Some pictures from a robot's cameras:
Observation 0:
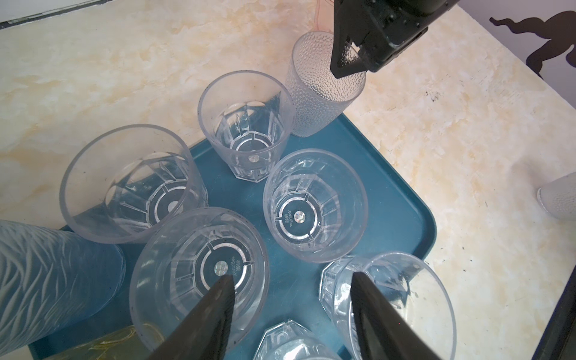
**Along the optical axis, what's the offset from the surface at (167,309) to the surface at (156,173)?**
approximately 6.5 cm

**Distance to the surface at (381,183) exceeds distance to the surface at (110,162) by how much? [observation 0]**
approximately 11.2 cm

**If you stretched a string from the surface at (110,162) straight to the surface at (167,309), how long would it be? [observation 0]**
approximately 11.5 cm

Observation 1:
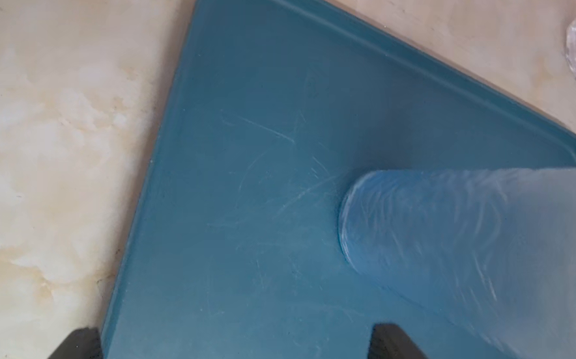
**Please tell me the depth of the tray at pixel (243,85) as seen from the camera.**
approximately 24.8 cm

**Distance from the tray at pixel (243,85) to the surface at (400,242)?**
approximately 11.4 cm

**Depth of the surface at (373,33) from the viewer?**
approximately 28.9 cm

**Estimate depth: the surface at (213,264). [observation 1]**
approximately 24.6 cm

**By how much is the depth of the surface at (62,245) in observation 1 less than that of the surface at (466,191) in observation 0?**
8.5 cm

